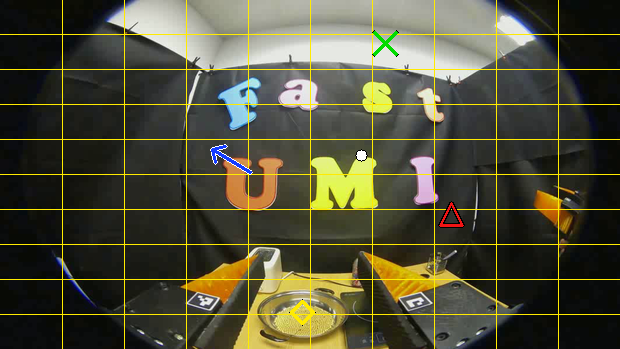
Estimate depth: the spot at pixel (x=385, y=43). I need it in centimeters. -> 144.0 centimetres
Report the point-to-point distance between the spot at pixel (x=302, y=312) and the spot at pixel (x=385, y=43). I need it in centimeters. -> 251.1 centimetres
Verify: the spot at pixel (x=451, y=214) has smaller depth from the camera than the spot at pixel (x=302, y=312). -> no
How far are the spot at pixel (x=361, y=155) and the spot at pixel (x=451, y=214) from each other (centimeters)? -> 70.0 centimetres
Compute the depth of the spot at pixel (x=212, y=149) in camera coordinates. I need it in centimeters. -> 95.3 centimetres
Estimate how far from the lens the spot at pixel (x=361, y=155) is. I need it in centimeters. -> 96.9 centimetres
